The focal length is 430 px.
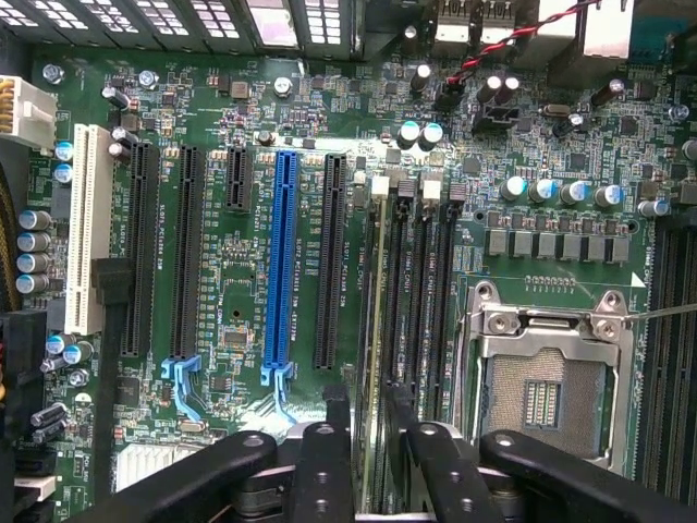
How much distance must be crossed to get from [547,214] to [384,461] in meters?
0.13

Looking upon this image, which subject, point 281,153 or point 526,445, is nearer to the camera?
point 526,445

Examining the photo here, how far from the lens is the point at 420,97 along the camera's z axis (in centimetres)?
18.6

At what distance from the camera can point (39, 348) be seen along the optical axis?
0.601 feet

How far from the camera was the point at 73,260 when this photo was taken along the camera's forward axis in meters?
0.17

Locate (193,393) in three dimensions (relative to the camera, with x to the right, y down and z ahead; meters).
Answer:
(-0.068, 0.056, 0.190)

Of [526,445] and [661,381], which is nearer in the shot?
[526,445]

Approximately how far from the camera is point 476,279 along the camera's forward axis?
187 mm

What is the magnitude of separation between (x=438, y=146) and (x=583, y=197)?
6.4cm

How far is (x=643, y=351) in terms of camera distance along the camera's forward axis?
187mm

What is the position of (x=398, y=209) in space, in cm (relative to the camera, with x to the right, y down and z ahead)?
(2.1, -2.3, 17.6)

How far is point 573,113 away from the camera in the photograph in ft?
0.61

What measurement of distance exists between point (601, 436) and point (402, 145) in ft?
0.51

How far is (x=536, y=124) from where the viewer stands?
7.30 inches

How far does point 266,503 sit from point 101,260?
0.396 feet

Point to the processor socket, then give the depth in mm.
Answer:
(543,381), 185 mm

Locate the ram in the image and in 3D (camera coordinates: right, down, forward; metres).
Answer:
[374,327], at (0.011, 0.026, 0.183)

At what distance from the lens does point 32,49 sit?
7.34 inches
